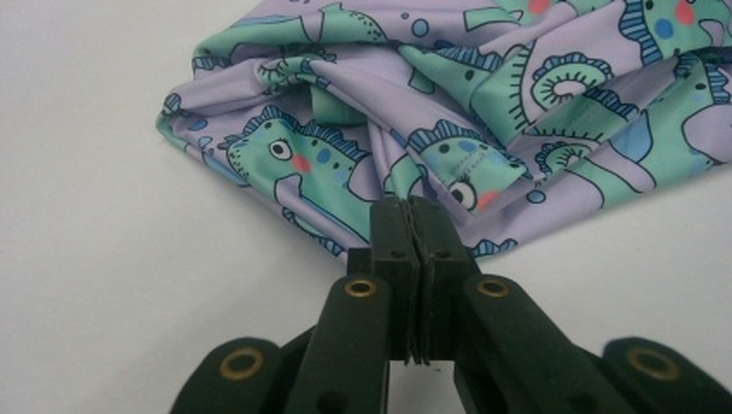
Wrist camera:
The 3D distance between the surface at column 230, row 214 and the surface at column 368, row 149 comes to 5.6 cm.
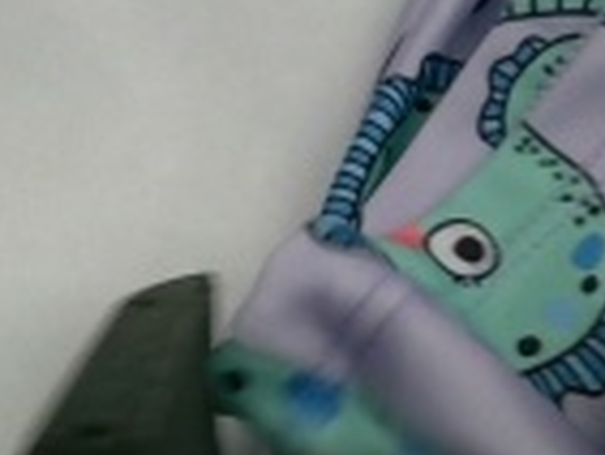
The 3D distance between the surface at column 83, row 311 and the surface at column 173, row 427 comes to 4.8 cm.
